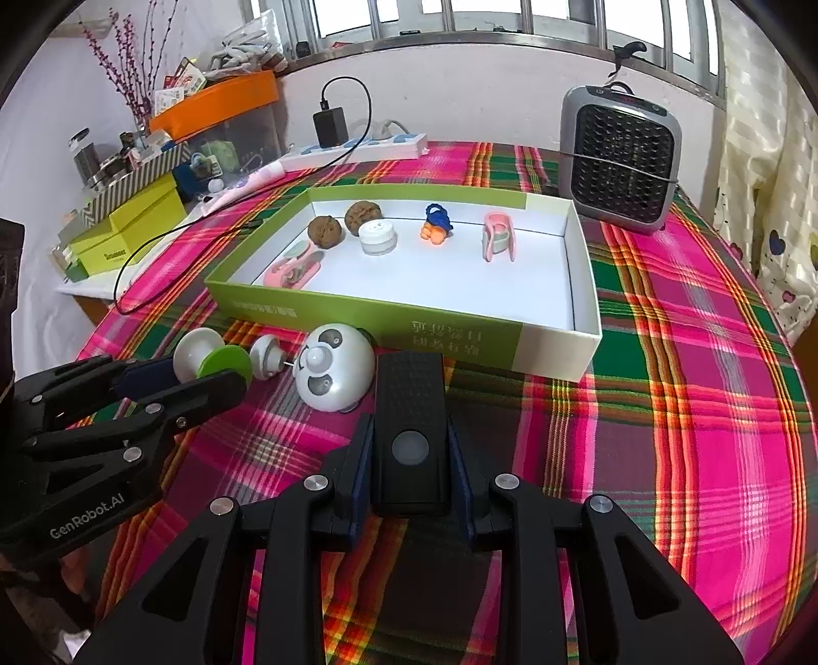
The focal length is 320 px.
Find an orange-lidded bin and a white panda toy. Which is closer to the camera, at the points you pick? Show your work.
Orange-lidded bin: pixel (219, 108), depth ≈ 36.0 cm
White panda toy: pixel (334, 374), depth ≈ 14.3 cm
Comparison: 14.3 < 36.0
Closer to the camera: white panda toy
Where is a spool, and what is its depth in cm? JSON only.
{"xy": [214, 361], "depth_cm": 12.4}
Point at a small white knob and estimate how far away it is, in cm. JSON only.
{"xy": [265, 357], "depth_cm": 15.4}
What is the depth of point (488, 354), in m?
0.150
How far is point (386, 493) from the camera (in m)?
0.098
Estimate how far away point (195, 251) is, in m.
0.307
